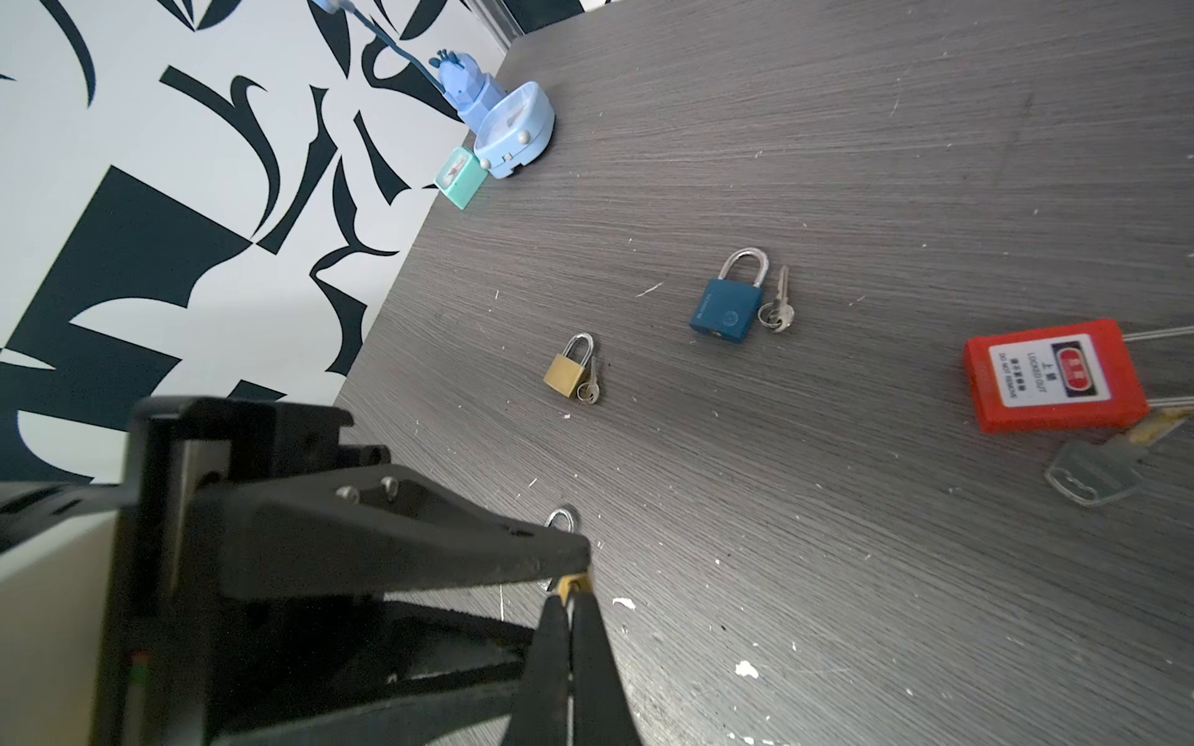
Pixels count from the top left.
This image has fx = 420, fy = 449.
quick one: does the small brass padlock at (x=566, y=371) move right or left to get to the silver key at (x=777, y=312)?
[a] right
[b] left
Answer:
a
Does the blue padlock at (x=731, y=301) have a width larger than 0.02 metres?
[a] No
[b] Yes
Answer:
b
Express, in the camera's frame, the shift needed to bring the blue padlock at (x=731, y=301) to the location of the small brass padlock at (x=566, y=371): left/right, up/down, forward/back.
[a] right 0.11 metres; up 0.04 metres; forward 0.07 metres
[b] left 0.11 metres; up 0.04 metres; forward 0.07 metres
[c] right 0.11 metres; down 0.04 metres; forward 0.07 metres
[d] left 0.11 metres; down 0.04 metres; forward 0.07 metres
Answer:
d
